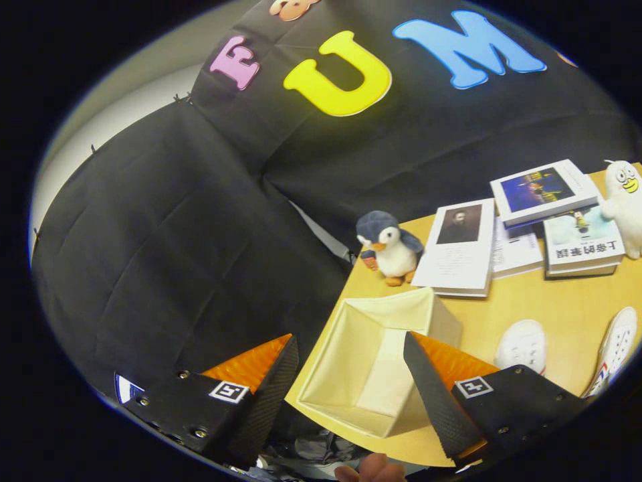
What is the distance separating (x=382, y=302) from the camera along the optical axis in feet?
1.183

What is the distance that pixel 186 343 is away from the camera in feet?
2.279

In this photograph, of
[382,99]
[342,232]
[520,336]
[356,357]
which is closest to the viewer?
[520,336]

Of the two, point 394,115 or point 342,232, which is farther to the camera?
point 342,232

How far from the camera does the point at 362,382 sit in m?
0.361

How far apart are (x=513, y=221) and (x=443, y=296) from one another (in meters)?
0.243

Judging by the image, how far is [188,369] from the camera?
0.655 metres

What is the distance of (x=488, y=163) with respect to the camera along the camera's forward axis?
0.467m

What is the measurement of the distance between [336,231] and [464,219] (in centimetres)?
69.5

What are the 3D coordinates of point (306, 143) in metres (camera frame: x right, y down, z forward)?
(-0.066, -0.424, 0.763)

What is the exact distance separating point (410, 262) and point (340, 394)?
382mm

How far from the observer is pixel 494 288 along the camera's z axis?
329mm

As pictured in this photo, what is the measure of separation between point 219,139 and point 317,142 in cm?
55.0

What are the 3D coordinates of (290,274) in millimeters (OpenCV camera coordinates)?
(-147, 178, 1027)

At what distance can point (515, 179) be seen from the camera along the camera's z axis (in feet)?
1.142

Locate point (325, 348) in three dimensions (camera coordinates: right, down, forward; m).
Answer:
(0.002, 0.220, 0.351)

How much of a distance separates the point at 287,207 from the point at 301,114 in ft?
1.740

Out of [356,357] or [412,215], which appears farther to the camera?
[412,215]

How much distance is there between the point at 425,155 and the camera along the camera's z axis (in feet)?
1.871

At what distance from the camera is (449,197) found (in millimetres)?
631

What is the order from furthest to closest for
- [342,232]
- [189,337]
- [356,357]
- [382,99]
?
[342,232] > [189,337] > [382,99] > [356,357]

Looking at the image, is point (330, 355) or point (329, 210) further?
point (329, 210)

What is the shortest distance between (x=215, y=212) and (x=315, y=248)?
52.8 centimetres
